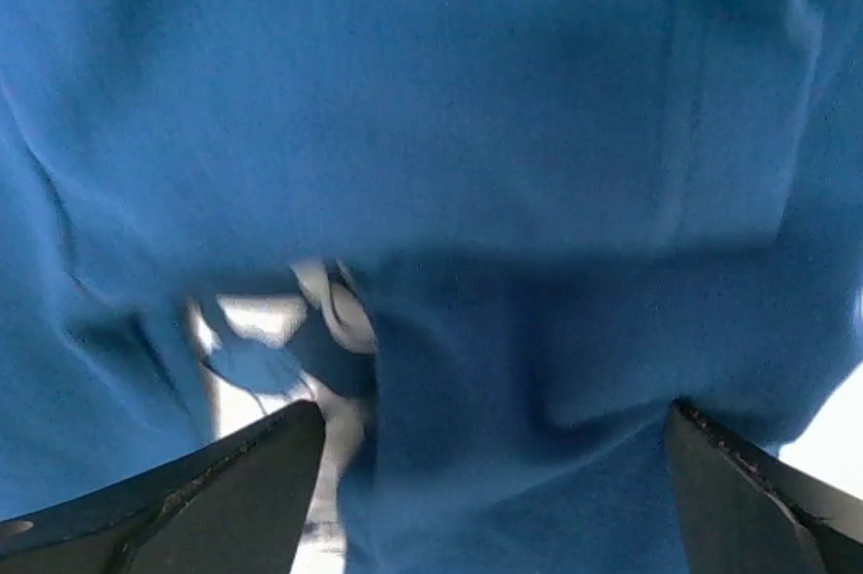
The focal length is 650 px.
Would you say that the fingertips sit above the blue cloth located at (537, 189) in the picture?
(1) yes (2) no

2

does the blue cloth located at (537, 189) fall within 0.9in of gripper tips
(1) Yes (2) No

2

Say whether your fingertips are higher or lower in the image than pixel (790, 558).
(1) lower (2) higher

2

